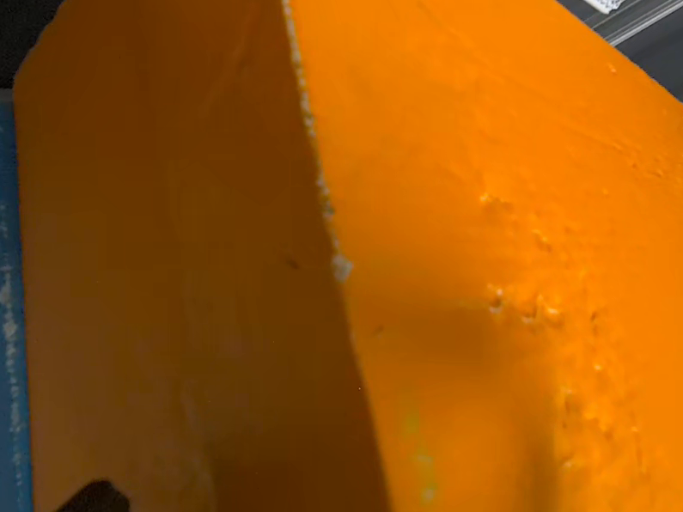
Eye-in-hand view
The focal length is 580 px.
Query: dist pixel <207, 132> to pixel <468, 302>?
A) 1.0 inches
B) 2.3 inches
C) 1.5 inches
Result: B
Query: Could you estimate how much farther pixel <555, 226> is from the camera than pixel <478, 345>?
A) 2.9 inches
B) 1.3 inches
Result: B
Query: Can you tell how far pixel <468, 302> is from the camera?
A) 4.3 inches
B) 2.1 inches
Result: A
